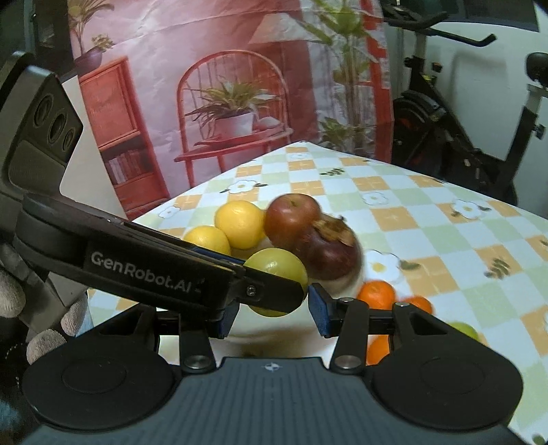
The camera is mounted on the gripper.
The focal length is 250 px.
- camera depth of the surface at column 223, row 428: 0.036 m
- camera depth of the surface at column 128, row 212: 0.899 m
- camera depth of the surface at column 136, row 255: 0.069 m
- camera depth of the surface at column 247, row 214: 0.284 m
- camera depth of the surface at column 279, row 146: 0.966 m
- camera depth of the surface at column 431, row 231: 0.282 m
